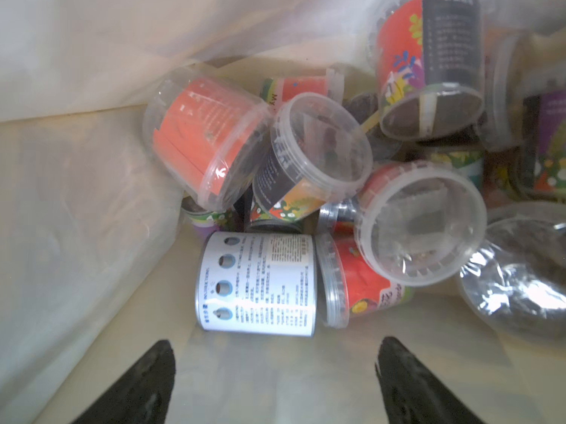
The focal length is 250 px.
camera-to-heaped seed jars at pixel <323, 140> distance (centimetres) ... 15.9
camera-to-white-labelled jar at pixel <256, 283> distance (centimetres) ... 17.4
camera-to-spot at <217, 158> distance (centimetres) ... 14.7
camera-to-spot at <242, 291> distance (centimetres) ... 17.3
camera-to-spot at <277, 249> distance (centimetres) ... 18.6
